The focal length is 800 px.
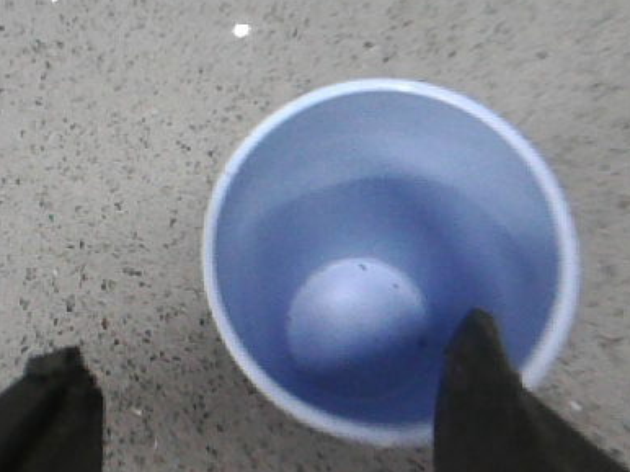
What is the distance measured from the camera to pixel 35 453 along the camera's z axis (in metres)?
0.089

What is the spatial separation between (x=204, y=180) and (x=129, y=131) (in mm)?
35

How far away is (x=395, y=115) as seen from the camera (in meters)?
0.189

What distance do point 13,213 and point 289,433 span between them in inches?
4.96

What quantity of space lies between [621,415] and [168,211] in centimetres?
16.6

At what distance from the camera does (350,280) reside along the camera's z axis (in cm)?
27.6

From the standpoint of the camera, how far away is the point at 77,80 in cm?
30.1

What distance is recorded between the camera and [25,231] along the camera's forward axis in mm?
283

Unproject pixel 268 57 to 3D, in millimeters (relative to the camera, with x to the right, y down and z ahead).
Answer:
(-18, -68, 303)

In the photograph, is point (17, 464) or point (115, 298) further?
point (115, 298)

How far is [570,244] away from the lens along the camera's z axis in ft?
0.553

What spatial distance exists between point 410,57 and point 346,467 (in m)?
0.150

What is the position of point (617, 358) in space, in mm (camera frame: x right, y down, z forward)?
(99, 40, 268)

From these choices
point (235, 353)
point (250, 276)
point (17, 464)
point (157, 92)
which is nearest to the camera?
point (17, 464)

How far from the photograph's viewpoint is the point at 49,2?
1.023 feet

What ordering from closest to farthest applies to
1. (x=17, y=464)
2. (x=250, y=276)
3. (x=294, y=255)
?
(x=17, y=464) < (x=250, y=276) < (x=294, y=255)

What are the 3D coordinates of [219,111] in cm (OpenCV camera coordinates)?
(-3.6, -4.6, 29.6)

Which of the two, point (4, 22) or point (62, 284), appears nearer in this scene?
point (62, 284)

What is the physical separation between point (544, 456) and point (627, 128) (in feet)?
0.760

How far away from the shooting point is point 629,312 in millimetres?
273

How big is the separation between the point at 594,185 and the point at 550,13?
70 mm

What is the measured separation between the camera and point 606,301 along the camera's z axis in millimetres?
274

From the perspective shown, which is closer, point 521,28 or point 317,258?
point 317,258
